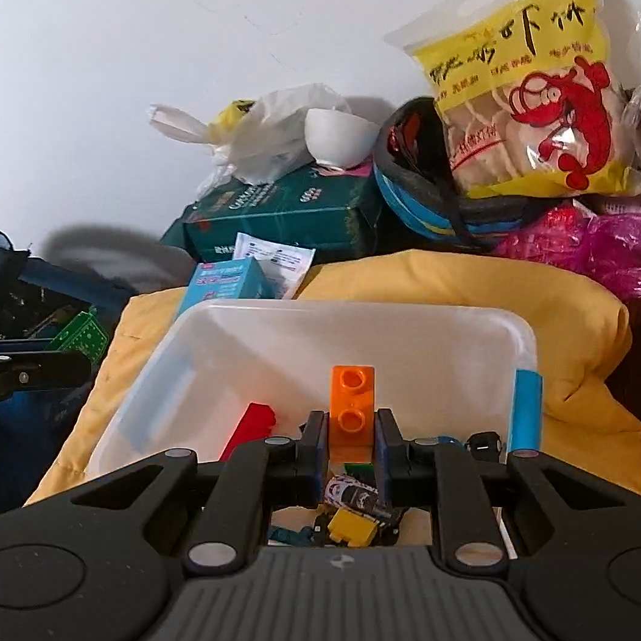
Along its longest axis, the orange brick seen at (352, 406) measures 30 mm.
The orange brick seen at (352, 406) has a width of 14 mm.
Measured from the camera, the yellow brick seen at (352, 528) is 316 mm away.
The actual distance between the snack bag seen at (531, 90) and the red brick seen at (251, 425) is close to 429 mm.
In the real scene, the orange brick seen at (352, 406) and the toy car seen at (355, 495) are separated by 221 mm, point to point.
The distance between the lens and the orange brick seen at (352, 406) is 138 mm.
